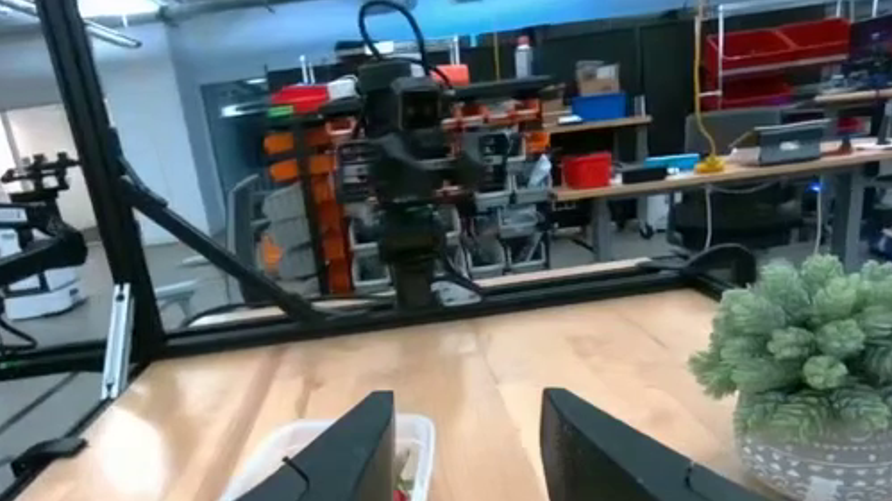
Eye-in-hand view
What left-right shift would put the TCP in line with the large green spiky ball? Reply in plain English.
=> 213 mm right, approximately.
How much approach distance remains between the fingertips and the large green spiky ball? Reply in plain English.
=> The large green spiky ball is 176 mm ahead.
